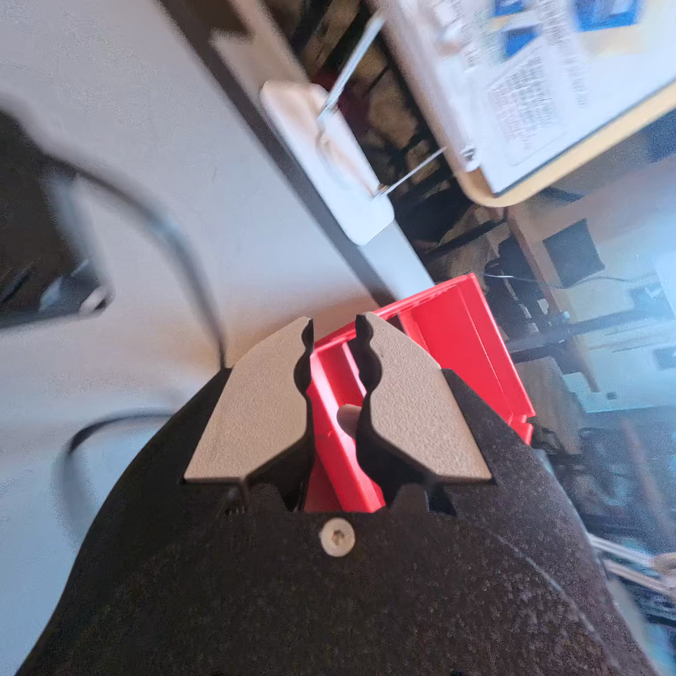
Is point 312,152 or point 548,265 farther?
point 548,265

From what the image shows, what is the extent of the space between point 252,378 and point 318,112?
0.476 meters

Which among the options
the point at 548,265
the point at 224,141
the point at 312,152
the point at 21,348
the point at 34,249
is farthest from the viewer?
the point at 548,265

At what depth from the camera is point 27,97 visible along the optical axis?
180 mm

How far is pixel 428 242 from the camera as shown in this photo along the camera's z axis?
2.158 meters

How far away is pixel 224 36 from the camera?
0.326 m

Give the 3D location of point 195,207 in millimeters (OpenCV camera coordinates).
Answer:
(-121, -110, 241)

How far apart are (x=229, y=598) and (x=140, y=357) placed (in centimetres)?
18.1

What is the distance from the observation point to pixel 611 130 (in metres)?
0.286

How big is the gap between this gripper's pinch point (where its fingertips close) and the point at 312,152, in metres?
0.337

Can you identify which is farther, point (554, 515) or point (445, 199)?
point (445, 199)

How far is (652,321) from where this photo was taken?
393.2cm

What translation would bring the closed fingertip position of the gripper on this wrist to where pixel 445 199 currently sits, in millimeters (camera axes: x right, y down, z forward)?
(709, -907, 1729)

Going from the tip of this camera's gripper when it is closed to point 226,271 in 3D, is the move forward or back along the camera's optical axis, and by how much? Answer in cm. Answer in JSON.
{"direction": "forward", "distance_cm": 10.0}

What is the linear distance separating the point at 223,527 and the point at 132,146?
0.928 feet

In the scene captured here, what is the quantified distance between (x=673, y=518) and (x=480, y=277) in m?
2.514

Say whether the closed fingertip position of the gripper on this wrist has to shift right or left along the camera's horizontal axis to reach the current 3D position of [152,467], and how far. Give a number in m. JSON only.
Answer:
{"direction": "left", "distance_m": 0.042}

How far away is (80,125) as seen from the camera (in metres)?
0.197

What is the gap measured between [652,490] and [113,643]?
3.422m

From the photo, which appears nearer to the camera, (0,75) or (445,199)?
(0,75)

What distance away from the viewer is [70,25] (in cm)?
21.1

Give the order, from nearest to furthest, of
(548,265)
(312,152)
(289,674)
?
(289,674)
(312,152)
(548,265)

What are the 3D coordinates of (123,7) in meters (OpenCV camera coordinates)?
(-0.186, -0.287, 0.246)

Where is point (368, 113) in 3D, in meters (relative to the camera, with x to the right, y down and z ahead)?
(0.184, -1.367, 1.730)

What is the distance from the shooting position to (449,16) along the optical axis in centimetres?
26.6

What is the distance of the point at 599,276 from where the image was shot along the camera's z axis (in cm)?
381.2
